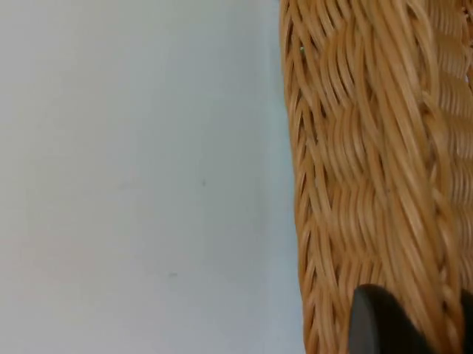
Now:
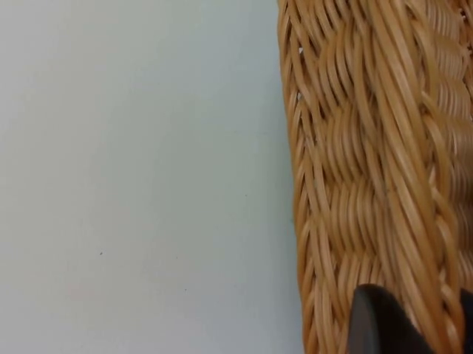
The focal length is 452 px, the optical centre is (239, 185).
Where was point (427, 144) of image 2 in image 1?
moved
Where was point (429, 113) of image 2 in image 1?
moved
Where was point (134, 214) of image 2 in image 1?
out of view
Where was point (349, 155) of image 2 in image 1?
moved
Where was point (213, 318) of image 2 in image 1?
out of view
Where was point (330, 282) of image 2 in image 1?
moved
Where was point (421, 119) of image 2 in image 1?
moved
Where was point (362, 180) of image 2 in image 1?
moved
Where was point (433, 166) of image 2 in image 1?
moved
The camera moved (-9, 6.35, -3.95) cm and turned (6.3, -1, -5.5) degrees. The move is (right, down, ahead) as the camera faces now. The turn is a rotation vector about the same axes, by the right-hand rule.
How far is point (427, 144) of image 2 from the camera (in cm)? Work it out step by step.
Match in image 1: it moved, so can't triangulate
Depth: about 11.7 cm
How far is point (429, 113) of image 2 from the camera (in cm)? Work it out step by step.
Match in image 1: it moved, so can't triangulate
Depth: about 12.0 cm
